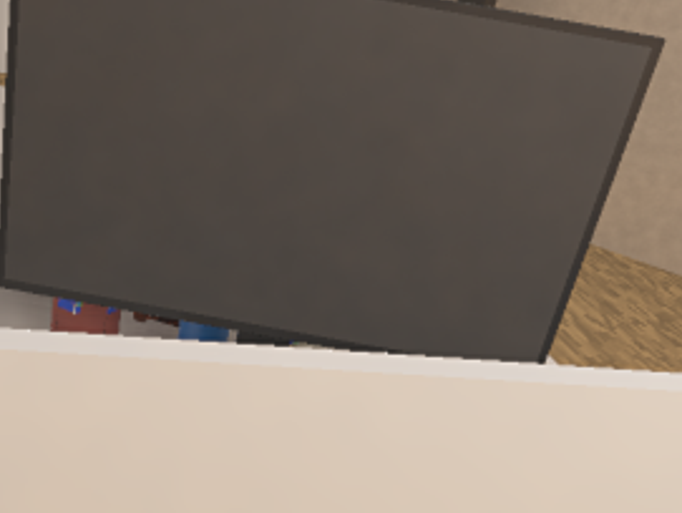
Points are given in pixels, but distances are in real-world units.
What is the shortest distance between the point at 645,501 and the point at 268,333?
40.1 centimetres

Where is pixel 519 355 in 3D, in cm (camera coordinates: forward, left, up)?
(84.4, -17.4, -9.9)

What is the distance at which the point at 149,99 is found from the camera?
2.382 ft

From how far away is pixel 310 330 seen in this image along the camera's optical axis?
823mm

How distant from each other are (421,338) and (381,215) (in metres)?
0.14

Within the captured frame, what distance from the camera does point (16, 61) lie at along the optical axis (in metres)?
0.71

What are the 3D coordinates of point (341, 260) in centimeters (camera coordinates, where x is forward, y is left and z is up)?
(79.5, 0.2, -0.3)

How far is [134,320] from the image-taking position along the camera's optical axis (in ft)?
3.39

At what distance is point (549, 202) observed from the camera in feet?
2.57

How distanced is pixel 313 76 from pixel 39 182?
0.909ft

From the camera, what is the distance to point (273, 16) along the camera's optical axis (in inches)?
27.77

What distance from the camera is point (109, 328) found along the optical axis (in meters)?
0.91

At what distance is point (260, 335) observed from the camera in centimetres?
83.4

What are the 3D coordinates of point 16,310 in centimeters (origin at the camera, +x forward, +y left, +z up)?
(98.6, 40.9, -6.8)

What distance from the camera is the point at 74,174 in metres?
0.75
